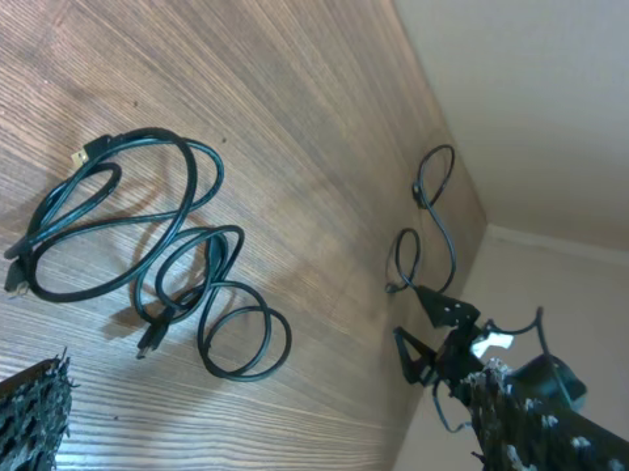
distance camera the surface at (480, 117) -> 68.1cm
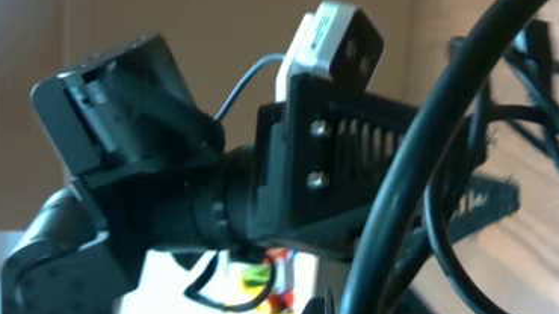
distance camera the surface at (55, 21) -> 86.9cm
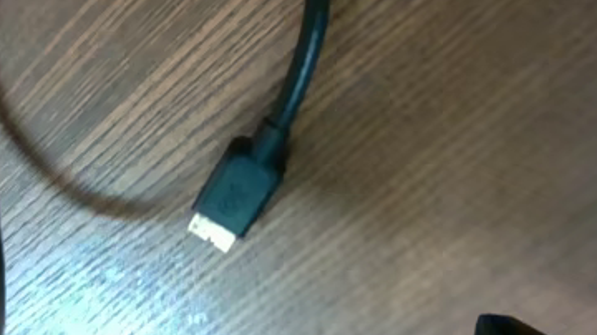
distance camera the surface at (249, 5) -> 13.0cm
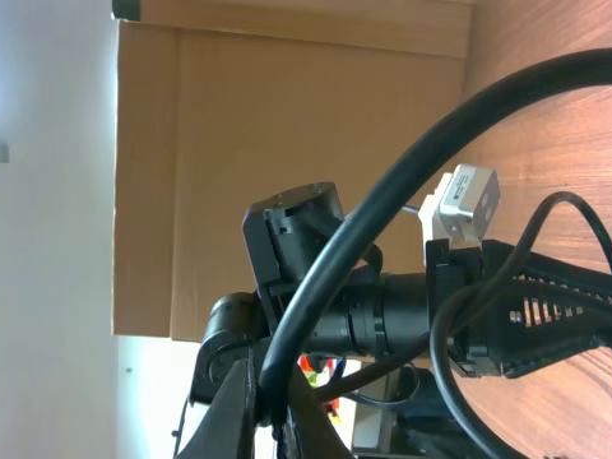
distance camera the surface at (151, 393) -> 227.7cm
